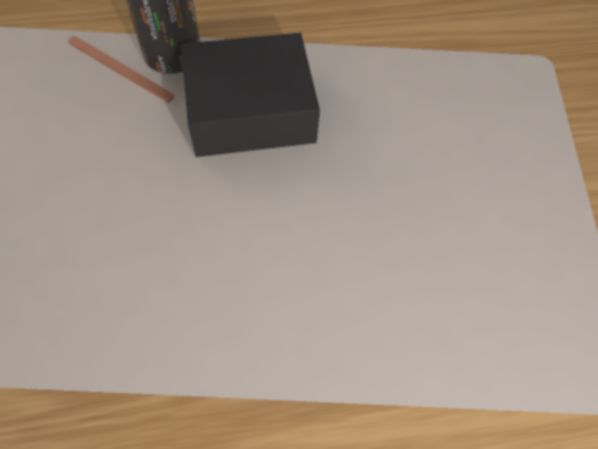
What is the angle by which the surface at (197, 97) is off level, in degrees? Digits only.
0
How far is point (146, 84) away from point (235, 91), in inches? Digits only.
4
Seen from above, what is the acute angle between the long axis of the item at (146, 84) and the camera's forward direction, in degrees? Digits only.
59
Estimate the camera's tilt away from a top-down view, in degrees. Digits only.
28
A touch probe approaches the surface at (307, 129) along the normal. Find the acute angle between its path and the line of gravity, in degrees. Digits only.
90
